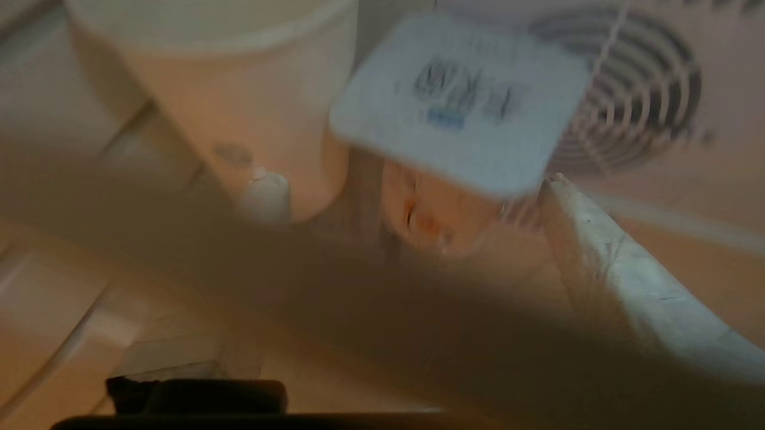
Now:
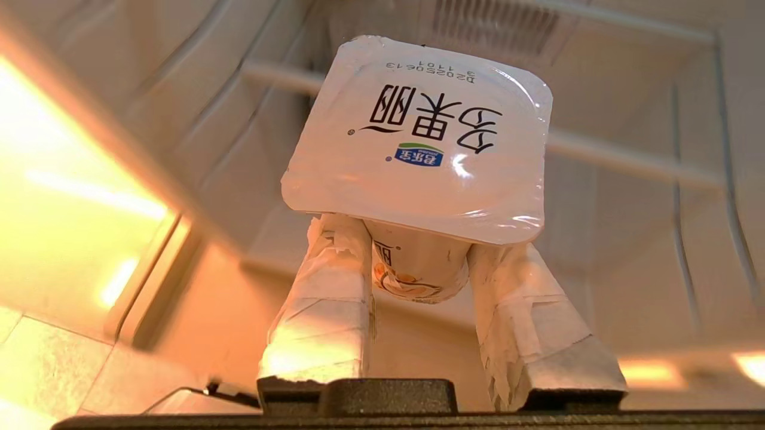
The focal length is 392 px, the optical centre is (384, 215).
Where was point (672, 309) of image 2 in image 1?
out of view
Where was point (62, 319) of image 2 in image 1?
out of view
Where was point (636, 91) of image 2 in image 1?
[746, 309]
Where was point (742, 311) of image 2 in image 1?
out of view
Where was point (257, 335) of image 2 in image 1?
out of view
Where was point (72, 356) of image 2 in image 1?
out of view
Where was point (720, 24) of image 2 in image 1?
out of view
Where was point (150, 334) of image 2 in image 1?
out of view
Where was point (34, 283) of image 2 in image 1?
out of view
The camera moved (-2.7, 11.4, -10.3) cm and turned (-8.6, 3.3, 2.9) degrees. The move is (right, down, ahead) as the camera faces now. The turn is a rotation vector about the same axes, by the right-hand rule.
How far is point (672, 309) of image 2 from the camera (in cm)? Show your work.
Same point in image 1: out of view, so can't triangulate
Depth ≈ 24.1 cm
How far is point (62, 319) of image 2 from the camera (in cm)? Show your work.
Same point in image 1: out of view, so can't triangulate
Depth ≈ 37.9 cm
